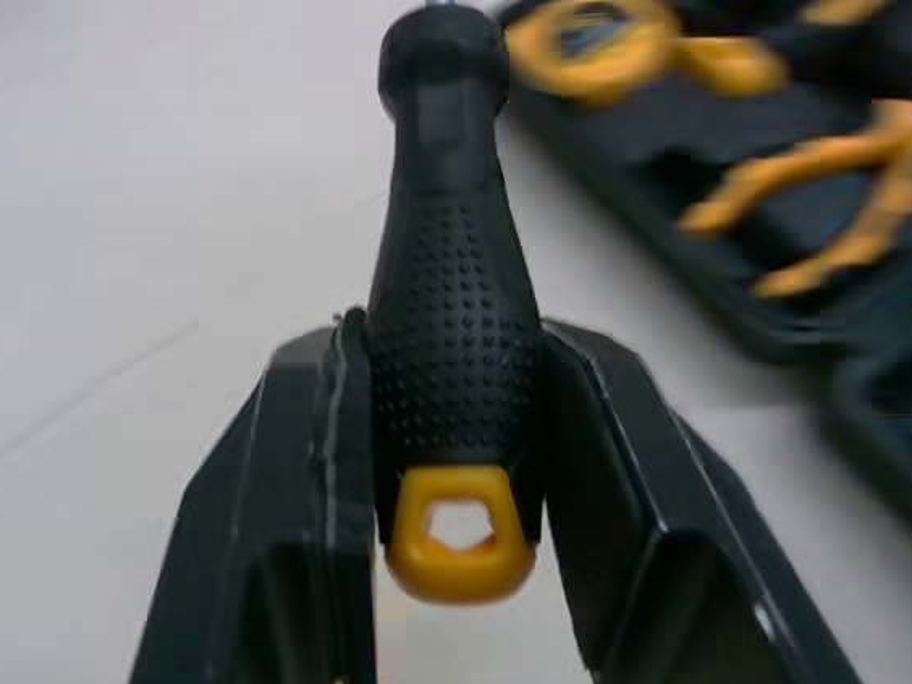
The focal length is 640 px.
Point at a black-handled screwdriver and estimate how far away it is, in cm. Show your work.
Pixel: (453, 324)
Opposite edges: (368, 309), (534, 298)
Span in pixels = sqrt((534 - 368)^2 + (309 - 298)^2) = 166 px
True span ≈ 2.2 cm
Depth = focal length * true span / span in pixels = 640 * 2.2 / 166 = 8.5 cm
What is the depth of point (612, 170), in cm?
25.5
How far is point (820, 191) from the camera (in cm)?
22.7
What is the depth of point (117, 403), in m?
0.281
